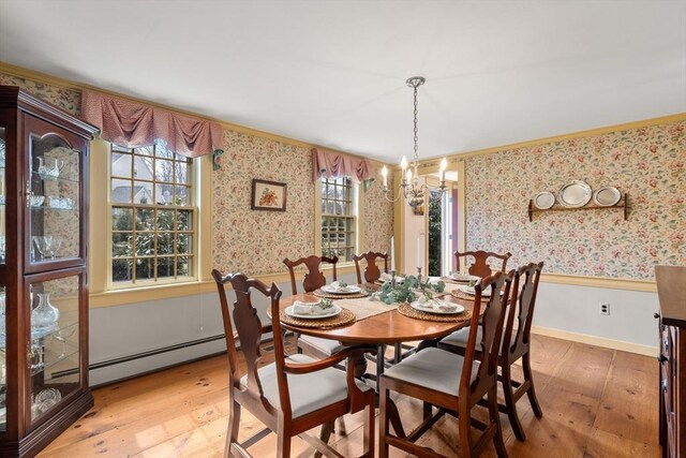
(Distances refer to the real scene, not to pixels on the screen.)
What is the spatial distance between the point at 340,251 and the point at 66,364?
3098 mm

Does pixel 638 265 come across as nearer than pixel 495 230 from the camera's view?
Yes

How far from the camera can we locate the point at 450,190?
6109mm

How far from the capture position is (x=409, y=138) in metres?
3.88

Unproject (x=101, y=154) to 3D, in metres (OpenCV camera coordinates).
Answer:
(-1.87, -0.57, 2.59)

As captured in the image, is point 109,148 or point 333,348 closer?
point 333,348

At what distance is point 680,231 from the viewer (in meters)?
3.15

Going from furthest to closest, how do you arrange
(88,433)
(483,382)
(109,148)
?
1. (109,148)
2. (88,433)
3. (483,382)

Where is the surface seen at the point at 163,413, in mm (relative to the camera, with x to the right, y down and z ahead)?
(-1209, 1241, 2248)

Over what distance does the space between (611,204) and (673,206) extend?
1.52 feet

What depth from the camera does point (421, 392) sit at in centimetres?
164

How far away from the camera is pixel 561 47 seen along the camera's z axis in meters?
1.98

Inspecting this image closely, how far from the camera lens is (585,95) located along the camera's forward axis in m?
2.69

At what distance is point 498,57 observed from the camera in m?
2.08

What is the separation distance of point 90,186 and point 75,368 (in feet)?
4.26

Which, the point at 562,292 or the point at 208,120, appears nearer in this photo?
the point at 208,120

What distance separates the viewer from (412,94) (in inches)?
105

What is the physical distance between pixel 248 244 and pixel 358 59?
2158 millimetres

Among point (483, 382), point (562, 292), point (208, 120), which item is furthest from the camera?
point (562, 292)

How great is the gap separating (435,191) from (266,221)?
3.59 m

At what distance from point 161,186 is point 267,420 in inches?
93.3

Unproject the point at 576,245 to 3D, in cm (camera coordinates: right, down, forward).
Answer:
(257, 18, 369)

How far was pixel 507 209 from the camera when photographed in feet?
13.6
